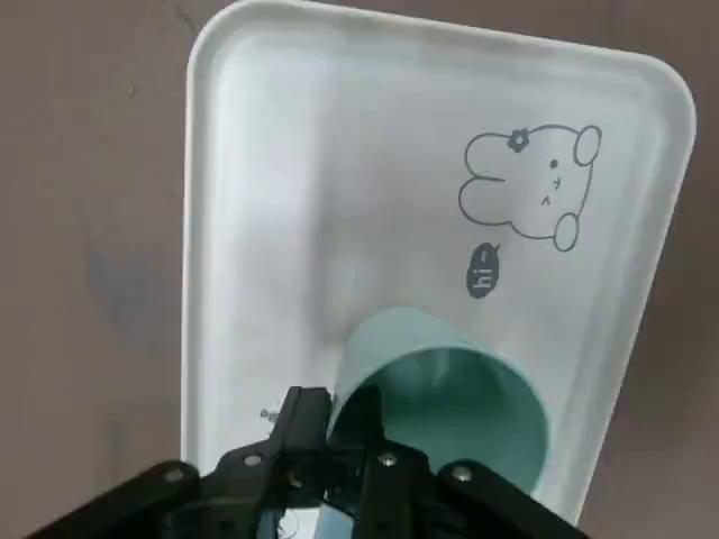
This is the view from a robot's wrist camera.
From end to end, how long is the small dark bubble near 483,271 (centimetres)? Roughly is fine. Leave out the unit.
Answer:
3
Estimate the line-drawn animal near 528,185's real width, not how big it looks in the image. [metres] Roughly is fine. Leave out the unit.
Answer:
0.06
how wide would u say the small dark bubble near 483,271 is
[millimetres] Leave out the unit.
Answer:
15
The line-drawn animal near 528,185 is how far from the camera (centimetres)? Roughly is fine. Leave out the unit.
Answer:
20
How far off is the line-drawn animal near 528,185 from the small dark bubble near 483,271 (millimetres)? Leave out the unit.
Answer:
46
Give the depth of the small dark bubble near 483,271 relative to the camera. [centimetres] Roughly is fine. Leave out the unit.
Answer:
21
